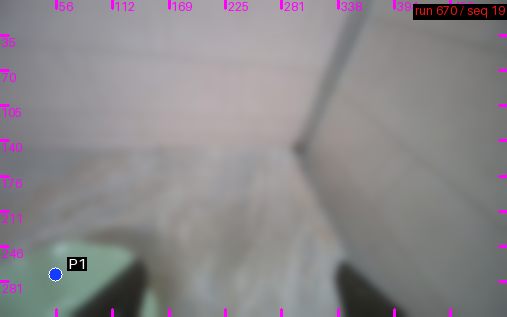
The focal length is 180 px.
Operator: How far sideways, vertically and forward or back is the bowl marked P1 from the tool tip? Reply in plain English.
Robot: Roughly 23.4 cm left, 12.1 cm down and 8.1 cm forward.
